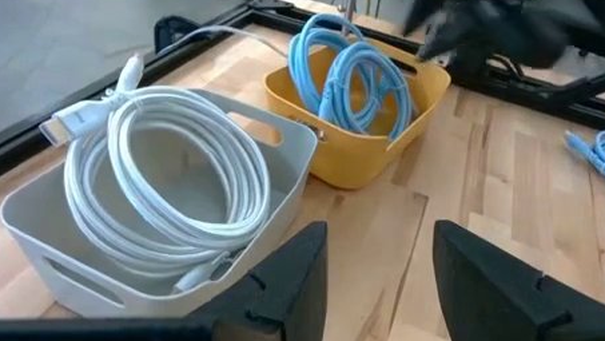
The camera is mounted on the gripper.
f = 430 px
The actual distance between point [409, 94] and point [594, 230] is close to 25.4 centimeters.
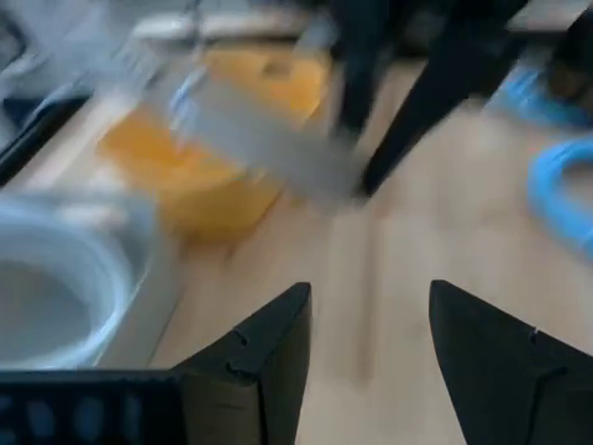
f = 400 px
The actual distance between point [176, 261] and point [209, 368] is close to 29.7 centimeters.
